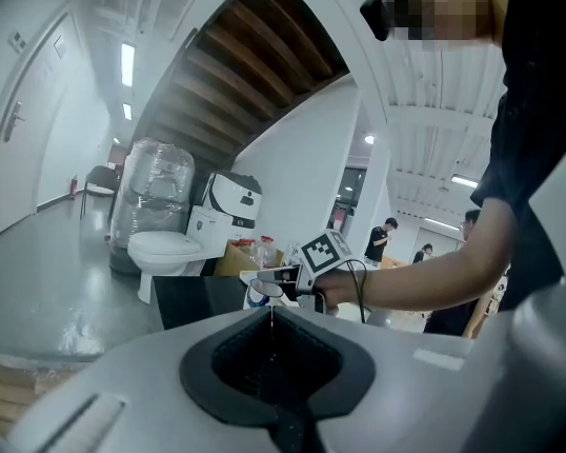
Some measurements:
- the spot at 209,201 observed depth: 143.6 centimeters
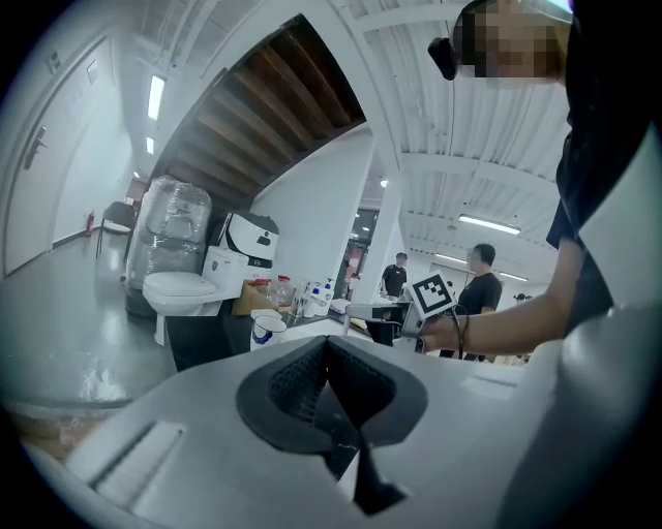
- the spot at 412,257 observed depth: 491.7 centimeters
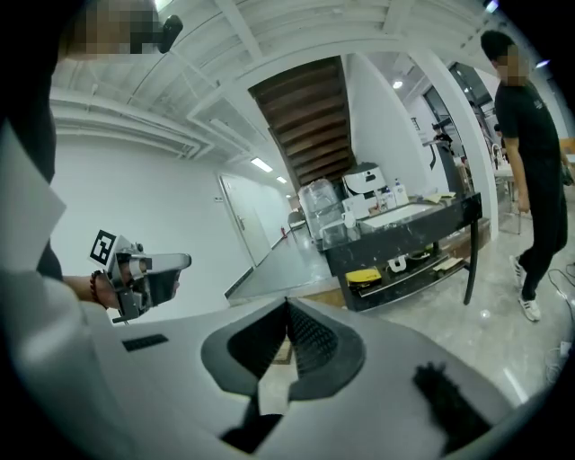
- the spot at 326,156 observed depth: 258.2 centimeters
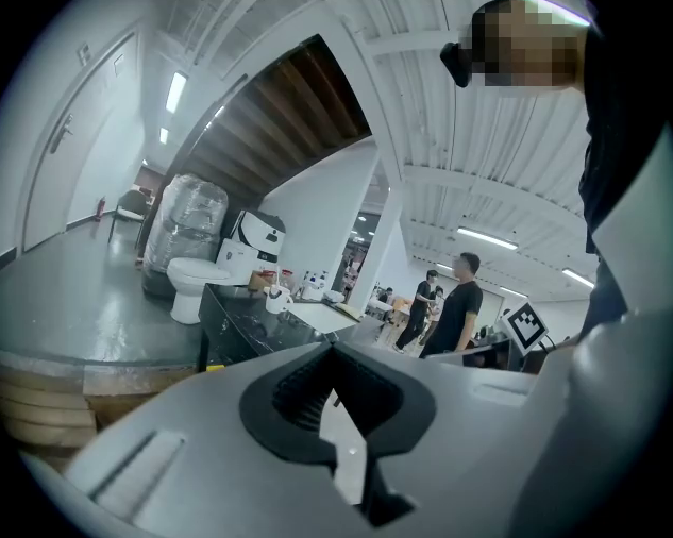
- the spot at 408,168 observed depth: 206.2 centimeters
